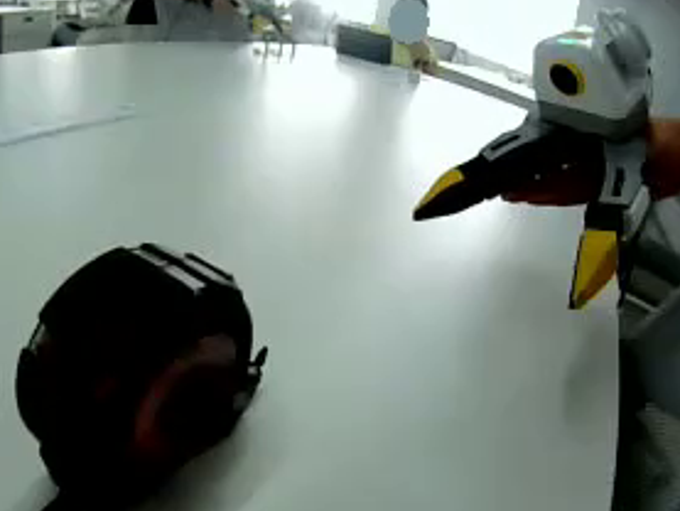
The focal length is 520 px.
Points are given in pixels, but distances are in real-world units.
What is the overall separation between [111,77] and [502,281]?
0.725 m

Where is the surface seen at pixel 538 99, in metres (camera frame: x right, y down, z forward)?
(0.143, -0.110, 0.336)

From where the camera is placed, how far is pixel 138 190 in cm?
40.7

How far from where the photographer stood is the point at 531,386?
0.984 ft

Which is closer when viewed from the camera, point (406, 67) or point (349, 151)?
point (349, 151)

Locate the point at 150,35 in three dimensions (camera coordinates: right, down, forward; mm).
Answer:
(-548, -691, 1422)

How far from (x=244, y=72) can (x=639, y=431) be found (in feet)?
3.251

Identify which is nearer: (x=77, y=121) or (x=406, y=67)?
(x=77, y=121)

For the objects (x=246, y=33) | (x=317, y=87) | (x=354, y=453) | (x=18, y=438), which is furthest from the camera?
(x=246, y=33)

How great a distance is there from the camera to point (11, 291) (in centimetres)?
25.3

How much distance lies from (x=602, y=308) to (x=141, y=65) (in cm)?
93.0

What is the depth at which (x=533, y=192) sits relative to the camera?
1.197 ft

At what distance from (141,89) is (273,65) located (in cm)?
55.3

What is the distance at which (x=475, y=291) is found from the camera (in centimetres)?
39.3

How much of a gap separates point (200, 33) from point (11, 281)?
55.86 inches

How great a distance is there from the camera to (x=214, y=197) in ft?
1.398

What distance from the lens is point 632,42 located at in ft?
0.907

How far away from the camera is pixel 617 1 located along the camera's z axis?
4251 mm

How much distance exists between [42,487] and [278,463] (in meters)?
0.097

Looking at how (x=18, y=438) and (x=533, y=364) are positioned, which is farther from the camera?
(x=533, y=364)

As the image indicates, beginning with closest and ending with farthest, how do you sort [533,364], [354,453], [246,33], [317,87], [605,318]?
[354,453], [533,364], [605,318], [317,87], [246,33]

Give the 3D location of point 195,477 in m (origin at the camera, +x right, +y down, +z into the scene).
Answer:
(-0.055, 0.087, 0.185)

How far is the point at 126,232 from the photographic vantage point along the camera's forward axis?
343 mm
